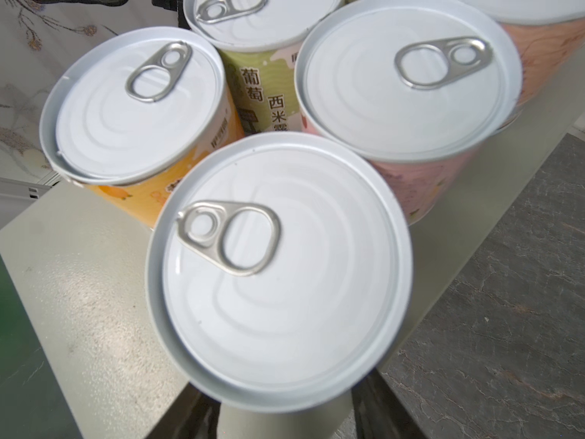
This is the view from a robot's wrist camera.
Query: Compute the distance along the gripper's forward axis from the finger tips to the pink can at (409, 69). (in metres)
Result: 0.047 m
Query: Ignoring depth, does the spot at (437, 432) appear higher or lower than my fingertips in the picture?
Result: lower
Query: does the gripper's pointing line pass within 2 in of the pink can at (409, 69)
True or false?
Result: false
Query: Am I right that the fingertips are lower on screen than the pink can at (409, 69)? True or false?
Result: true
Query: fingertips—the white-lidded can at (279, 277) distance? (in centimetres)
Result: 4.2 cm
